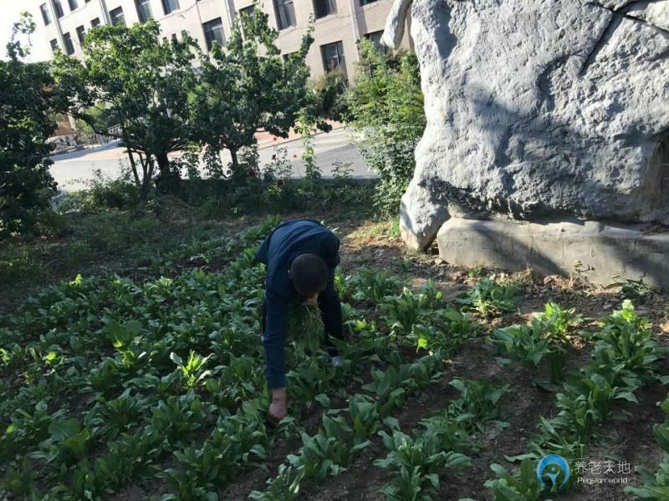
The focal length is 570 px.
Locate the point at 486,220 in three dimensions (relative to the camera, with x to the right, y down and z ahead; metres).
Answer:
(1.45, -0.29, 5.41)

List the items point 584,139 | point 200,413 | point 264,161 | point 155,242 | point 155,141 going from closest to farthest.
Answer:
1. point 200,413
2. point 584,139
3. point 155,242
4. point 155,141
5. point 264,161

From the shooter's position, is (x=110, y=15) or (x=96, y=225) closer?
(x=96, y=225)

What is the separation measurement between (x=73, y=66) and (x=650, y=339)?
1046cm

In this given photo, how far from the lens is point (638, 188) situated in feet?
14.2

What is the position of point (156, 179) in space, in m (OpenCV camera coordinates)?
(-3.59, -1.44, 11.46)

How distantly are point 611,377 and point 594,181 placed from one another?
6.22 ft

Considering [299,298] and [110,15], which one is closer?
[299,298]

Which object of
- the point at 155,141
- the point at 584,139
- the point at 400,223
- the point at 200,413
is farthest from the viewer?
the point at 155,141

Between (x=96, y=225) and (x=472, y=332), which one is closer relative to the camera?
(x=472, y=332)

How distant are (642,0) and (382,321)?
3.06 meters

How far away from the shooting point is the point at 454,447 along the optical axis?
2988mm

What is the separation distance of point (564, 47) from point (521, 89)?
461mm

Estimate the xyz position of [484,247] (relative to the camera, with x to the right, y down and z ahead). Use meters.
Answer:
(1.41, -0.03, 5.32)

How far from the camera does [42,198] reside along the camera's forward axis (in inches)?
326

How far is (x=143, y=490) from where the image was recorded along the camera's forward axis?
323 centimetres

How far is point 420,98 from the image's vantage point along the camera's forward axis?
684cm

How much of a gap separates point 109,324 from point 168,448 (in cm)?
180

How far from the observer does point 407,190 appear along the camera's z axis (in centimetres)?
612

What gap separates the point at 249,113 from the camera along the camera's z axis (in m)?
9.76

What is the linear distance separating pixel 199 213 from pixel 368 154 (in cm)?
371

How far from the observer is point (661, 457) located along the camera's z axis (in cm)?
280

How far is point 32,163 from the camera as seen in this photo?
7844mm
